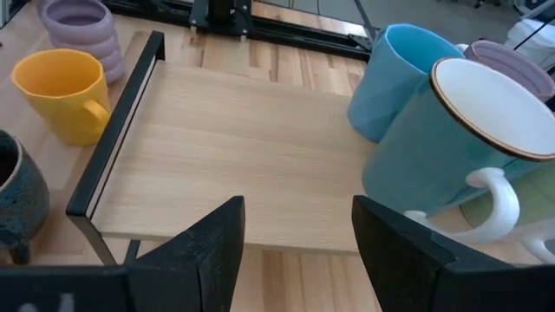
### A tight bounding box around the light blue mug must grow to also include the riser. Which side edge has to be pushed outward, the right or left one?
left

### From the middle of the image, which direction, left or right, should a sideways sweep go so that it reaches the border having never met the light blue mug?
left

